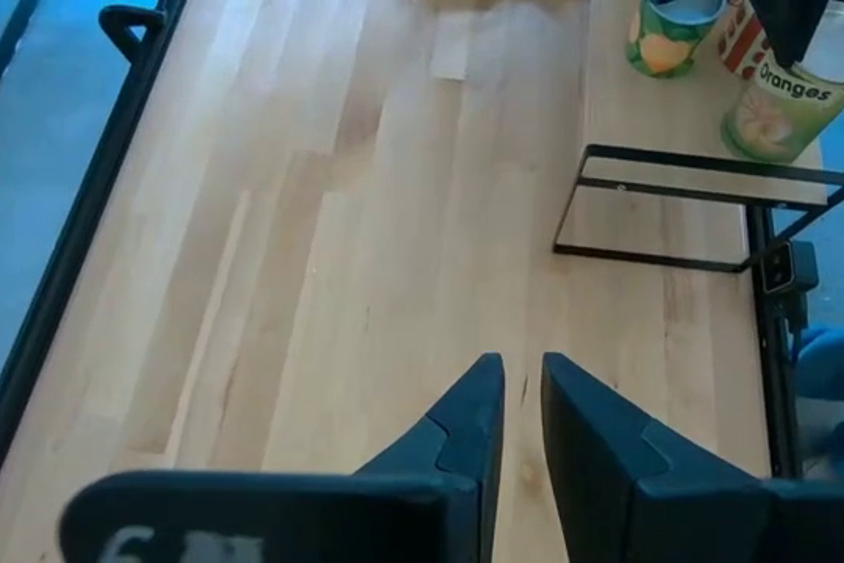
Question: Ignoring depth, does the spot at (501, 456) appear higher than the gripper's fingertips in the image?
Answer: Nope.

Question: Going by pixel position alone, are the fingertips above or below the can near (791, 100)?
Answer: Below.

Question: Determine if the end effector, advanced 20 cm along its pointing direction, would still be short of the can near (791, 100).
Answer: Yep.

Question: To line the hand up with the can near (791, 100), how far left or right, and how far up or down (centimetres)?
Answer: Right: 20.7 cm and up: 5.8 cm.

